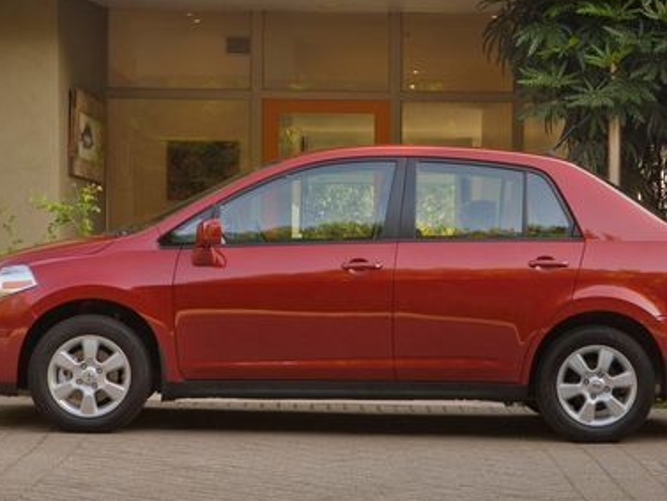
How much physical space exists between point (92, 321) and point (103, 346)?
0.51ft

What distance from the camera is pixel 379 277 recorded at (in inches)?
368

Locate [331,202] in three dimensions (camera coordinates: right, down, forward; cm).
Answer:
(-1, -28, 957)

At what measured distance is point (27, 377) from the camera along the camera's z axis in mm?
9566

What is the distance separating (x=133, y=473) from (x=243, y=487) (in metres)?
0.66

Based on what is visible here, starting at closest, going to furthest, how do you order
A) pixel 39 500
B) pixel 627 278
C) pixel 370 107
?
pixel 39 500 → pixel 627 278 → pixel 370 107

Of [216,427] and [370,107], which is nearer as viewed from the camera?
[216,427]

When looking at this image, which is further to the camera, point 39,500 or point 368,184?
point 368,184

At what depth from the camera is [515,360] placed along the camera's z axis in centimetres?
933

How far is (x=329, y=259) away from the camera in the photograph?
9384 mm

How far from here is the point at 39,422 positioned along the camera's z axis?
33.3ft

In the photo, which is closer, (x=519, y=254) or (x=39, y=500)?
(x=39, y=500)

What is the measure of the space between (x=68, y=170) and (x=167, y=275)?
5.59 meters

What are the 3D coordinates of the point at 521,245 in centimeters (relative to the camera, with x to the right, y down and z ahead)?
(108, -3, 943)

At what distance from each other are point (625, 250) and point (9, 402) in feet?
15.2

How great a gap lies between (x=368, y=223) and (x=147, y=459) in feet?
6.35

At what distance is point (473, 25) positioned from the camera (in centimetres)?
1618

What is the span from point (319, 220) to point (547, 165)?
4.55ft

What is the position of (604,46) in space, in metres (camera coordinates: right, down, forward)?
(2.17, -1.63, 13.13)

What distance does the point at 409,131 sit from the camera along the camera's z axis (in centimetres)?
1637

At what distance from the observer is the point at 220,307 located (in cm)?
933

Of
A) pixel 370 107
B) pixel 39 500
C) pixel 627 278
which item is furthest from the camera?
pixel 370 107

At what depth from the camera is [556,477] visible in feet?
26.9
